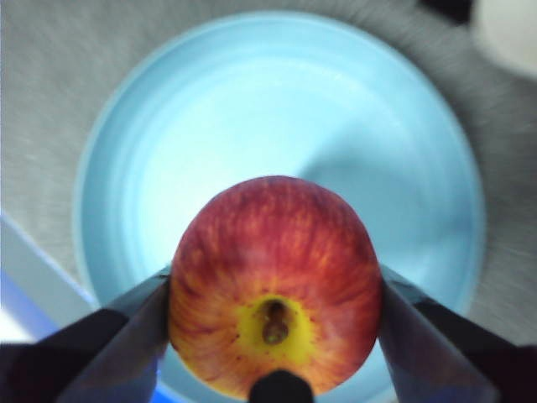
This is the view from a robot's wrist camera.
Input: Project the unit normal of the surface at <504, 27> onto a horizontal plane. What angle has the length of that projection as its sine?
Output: Approx. 11 deg.
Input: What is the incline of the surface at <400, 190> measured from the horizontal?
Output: Approx. 13 deg.
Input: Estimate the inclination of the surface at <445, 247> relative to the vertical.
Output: Approx. 53 deg.
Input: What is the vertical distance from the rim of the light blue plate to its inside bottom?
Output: Approx. 2.1cm.
